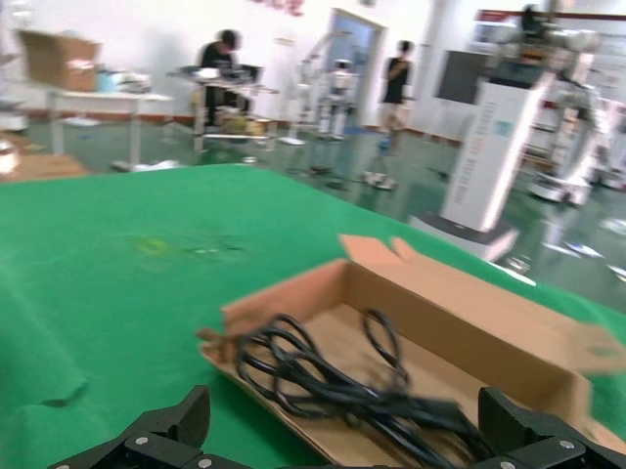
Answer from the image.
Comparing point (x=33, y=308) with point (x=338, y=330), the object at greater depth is point (x=338, y=330).
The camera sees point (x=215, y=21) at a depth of 455.3 cm.
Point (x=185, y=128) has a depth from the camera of 517.7 cm.
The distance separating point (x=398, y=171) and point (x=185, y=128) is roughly 293.2 cm.
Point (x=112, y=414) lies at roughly 26.2 cm from the camera.
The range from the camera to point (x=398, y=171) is 510.6 cm.
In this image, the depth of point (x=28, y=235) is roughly 46.7 cm.
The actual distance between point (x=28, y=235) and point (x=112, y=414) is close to 32.1 cm.
